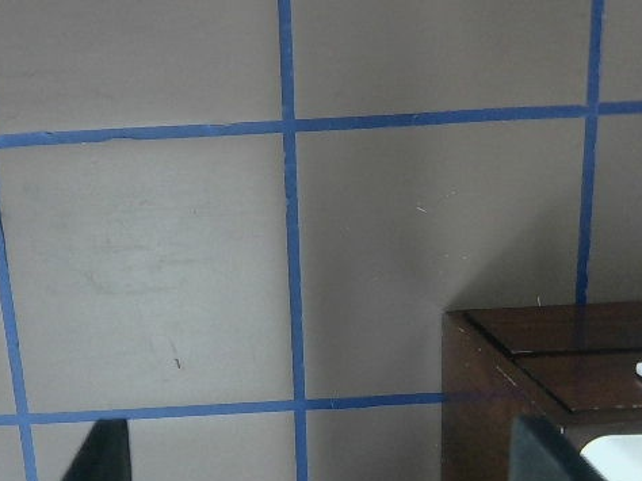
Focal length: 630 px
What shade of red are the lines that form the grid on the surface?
The lines are blue, not red.
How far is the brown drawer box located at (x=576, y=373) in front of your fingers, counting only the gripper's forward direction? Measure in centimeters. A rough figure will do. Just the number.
24
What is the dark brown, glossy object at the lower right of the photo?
A wooden box
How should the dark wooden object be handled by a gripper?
It should be grasped gently and steadily by its sides to avoid scratching the polished finish.
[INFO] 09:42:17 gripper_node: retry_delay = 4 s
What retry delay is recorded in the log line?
4 s
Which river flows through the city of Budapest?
The Danube flows through Budapest.
